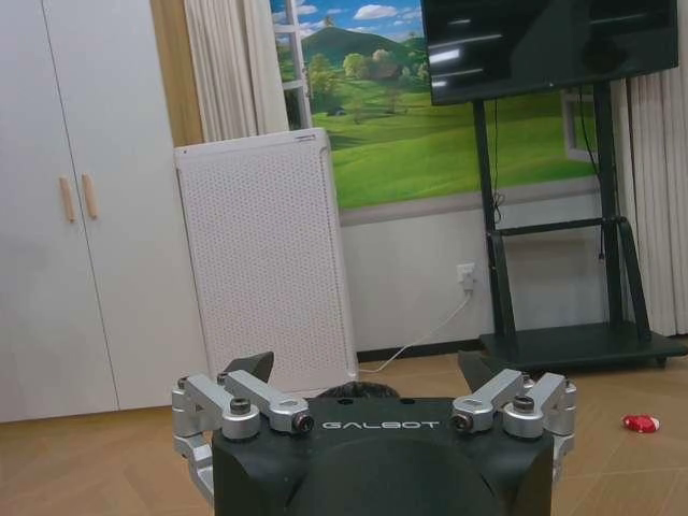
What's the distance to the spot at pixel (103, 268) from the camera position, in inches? 64.2
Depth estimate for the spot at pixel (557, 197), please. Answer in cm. 198.9
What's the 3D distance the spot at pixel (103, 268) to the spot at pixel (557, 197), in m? 1.993
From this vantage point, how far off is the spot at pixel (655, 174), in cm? 181.3
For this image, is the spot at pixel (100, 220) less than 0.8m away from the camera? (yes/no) No.
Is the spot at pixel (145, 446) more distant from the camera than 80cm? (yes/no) Yes.
